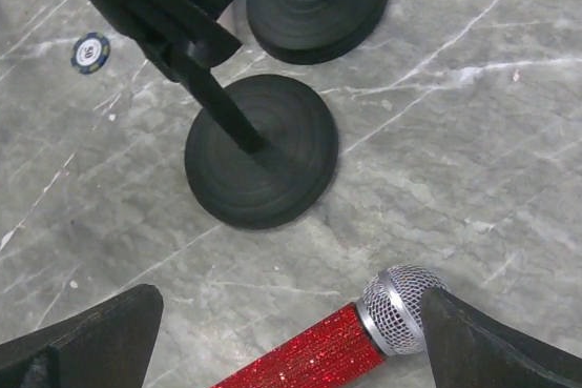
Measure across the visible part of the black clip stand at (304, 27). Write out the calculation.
True size ~ 9.3 cm
Edge pixels: (251, 27), (375, 27)
Size in the image = 375 - 251 = 124 px
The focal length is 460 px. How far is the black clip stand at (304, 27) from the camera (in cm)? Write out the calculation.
Distance from the camera = focal length * true size / size in the image = 460 * 9.3 / 124 = 34.5 cm
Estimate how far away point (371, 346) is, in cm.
24.8
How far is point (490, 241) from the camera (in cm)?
28.0
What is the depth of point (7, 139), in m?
0.42
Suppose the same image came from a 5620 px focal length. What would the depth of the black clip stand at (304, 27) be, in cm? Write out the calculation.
Distance from the camera = focal length * true size / size in the image = 5620 * 9.3 / 124 = 421.5 cm
